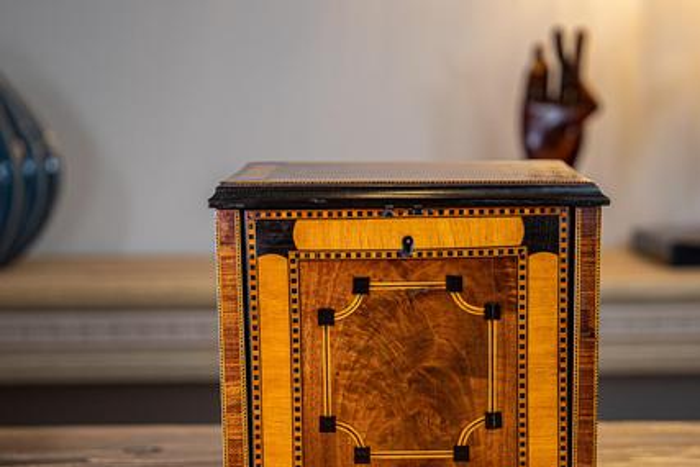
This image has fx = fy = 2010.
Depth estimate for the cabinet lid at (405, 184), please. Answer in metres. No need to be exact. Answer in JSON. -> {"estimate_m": 1.27}
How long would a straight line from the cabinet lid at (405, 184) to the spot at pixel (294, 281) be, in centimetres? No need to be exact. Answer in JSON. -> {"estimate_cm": 9}
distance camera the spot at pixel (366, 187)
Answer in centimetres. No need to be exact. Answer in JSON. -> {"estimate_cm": 126}
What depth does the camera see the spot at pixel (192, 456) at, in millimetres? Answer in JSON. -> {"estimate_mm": 1570}
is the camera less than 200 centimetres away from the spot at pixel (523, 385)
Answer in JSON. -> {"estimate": true}
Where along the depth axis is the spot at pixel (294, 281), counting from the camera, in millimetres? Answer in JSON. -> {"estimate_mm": 1268}
